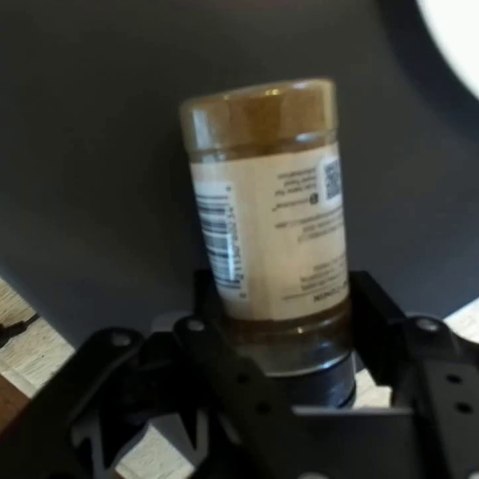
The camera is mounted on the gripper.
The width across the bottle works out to 4 centimeters.
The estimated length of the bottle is 8 centimeters.
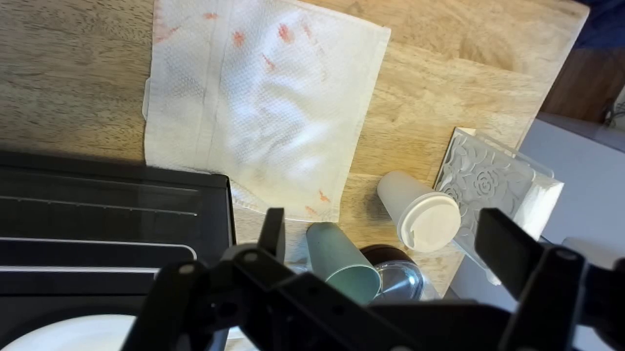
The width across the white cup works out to 8 centimeters.
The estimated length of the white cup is 12 centimeters.
